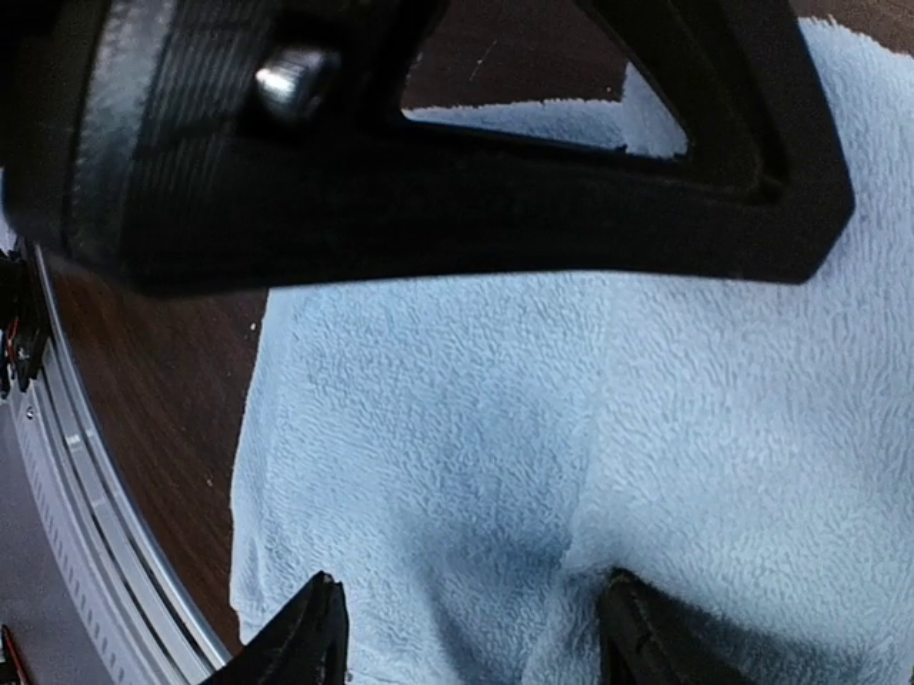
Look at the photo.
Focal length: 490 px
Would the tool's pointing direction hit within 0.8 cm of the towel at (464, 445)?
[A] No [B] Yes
A
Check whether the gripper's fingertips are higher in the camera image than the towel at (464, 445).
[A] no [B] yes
A
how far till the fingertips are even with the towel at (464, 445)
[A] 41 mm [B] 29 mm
B
